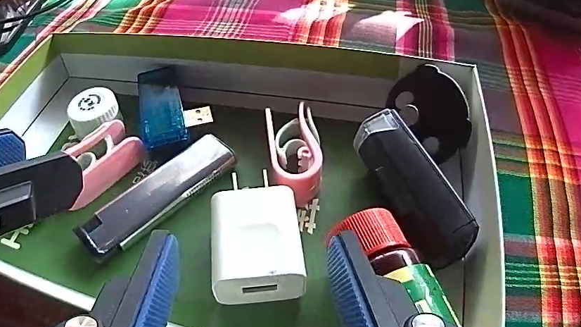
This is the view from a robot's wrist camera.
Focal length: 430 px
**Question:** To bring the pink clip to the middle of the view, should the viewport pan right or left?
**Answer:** left

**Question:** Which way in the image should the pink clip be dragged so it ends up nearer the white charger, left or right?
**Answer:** right

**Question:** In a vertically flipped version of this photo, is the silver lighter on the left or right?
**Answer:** left

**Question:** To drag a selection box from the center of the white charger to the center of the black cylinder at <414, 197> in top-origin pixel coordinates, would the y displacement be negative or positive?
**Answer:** negative

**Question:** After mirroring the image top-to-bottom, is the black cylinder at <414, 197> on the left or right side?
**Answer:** right

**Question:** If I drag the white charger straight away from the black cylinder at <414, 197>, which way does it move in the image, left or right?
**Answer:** left

